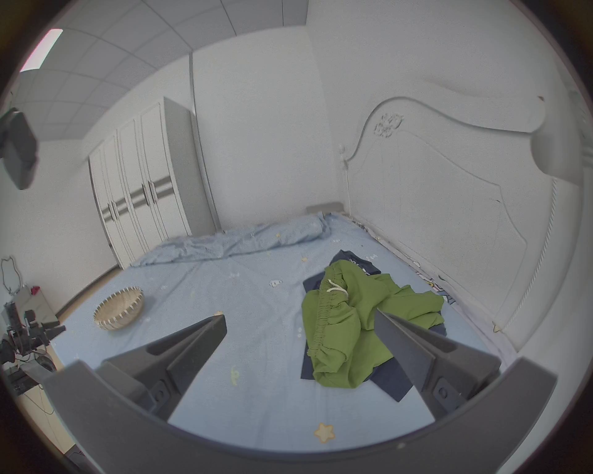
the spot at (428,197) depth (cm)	42
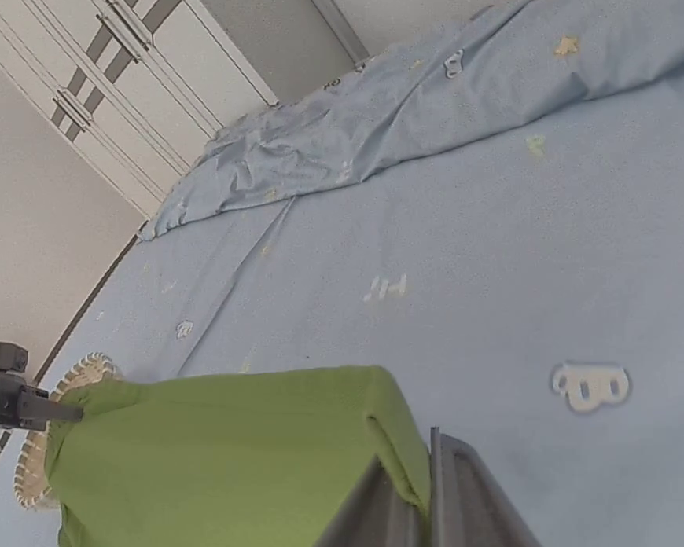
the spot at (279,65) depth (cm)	132
